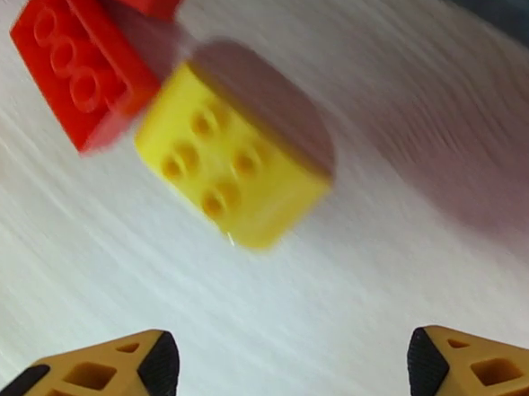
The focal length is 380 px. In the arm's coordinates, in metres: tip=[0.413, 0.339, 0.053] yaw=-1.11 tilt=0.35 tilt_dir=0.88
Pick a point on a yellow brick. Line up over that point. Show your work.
Yellow brick: at (199, 141)
Where the gripper would land: (310, 281)
Error right in the picture ≈ -0.030 m
Error up in the picture ≈ 0.052 m
Picture right, in the arm's axes = (cos(yaw), sin(yaw)) = (cos(-1.11), sin(-1.11)) = (0.445, -0.896)
Picture up, in the arm's axes = (-sin(yaw), cos(yaw)) = (0.896, 0.445)
Move = error right × picture right + error up × picture up = -0.030 × (0.445, -0.896) + 0.052 × (0.896, 0.445) = (0.033, 0.050) m
Target = tip + move = (0.413, 0.339) + (0.033, 0.050) = (0.446, 0.389) m
Length of the move = √(0.033² + 0.050²) = 0.060 m
Lined up before the move (within 0.02 m)? 0.060 ≥ 0.02, so no
